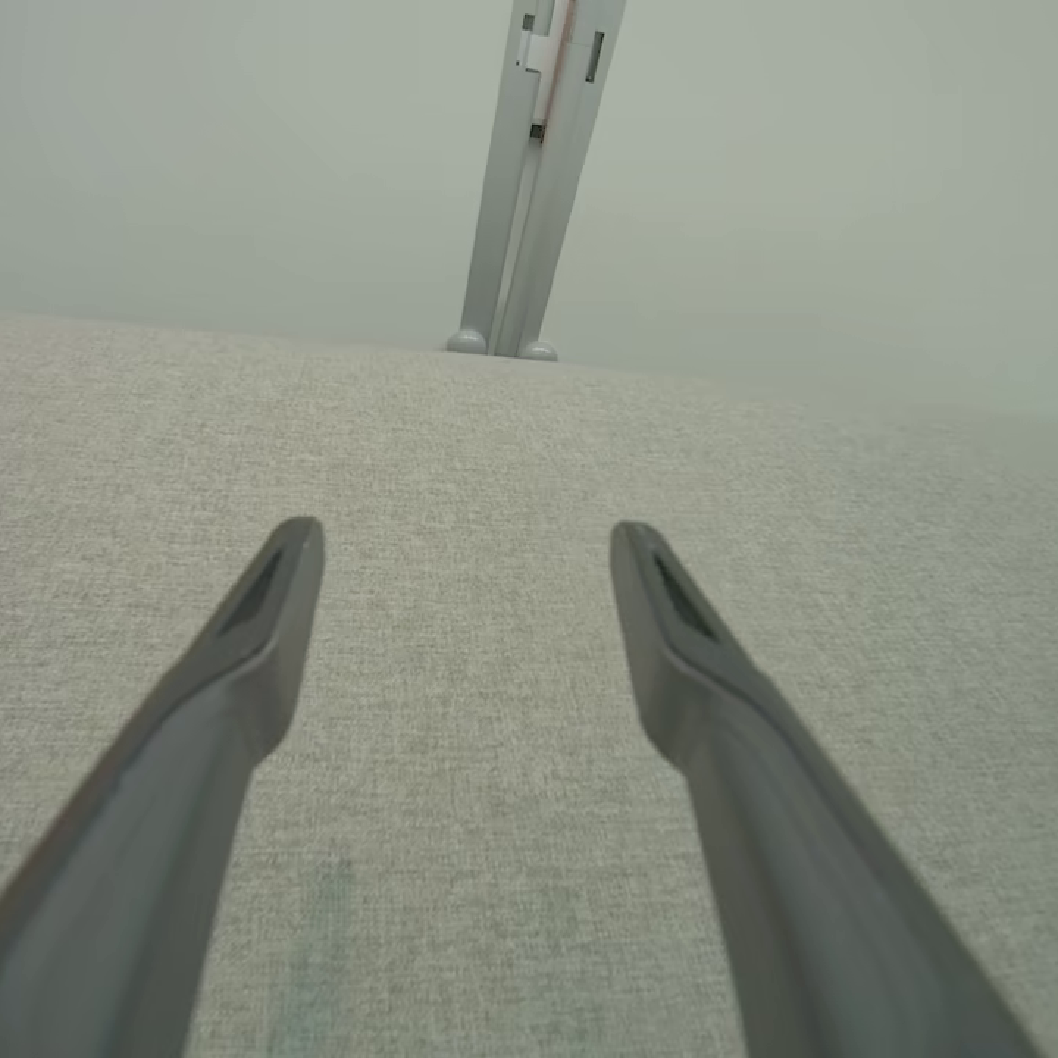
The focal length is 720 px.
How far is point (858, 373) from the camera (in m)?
0.773
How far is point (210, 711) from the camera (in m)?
0.072
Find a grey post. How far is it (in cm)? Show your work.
Location: (532, 177)
Endpoints: (487, 166), (578, 183)
Apparent size = sqrt((578 - 487)^2 + (183 - 166)^2) = 93 px
Physical size ≈ 8.0 cm
Depth = focal length * physical size / apparent size = 720 * 8.0 / 93 = 61.9 cm
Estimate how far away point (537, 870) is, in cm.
16.3
